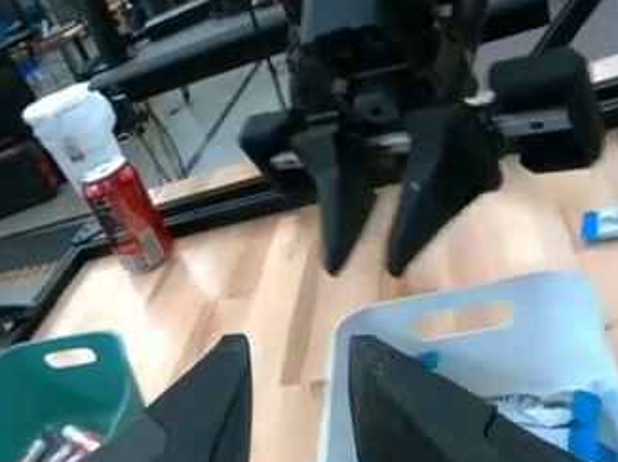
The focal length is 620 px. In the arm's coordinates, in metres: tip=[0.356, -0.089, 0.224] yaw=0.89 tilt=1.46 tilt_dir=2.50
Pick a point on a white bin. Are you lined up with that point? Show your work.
White bin: pixel (540, 354)
Spot straight below the gripper: below the picture
Gap right in the picture ≈ 0.102 m
Gap up in the picture ≈ 0.195 m
Picture right, in the arm's axes = (cos(yaw), sin(yaw)) = (cos(0.89), sin(0.89)) = (0.629, 0.777)
Picture up, in the arm's axes = (-sin(yaw), cos(yaw)) = (-0.777, 0.629)
Move = gap right × picture right + gap up × picture up = 0.102 × (0.629, 0.777) + 0.195 × (-0.777, 0.629) = (-0.087, 0.202) m
Target = tip + move = (0.356, -0.089) + (-0.087, 0.202) = (0.269, 0.113) m
Length of the move = √((-0.087)² + 0.202²) = 0.220 m
Lined up (within 0.02 m)? 0.220 ≥ 0.02, so no
